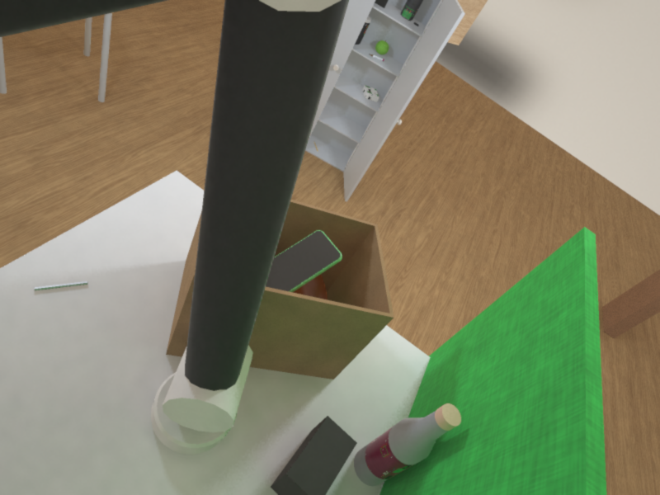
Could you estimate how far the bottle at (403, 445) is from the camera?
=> 627 millimeters.
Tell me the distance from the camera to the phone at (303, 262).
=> 706 millimeters.
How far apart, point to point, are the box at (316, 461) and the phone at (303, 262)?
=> 293 millimeters.
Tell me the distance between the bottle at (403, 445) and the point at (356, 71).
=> 2150 millimeters.
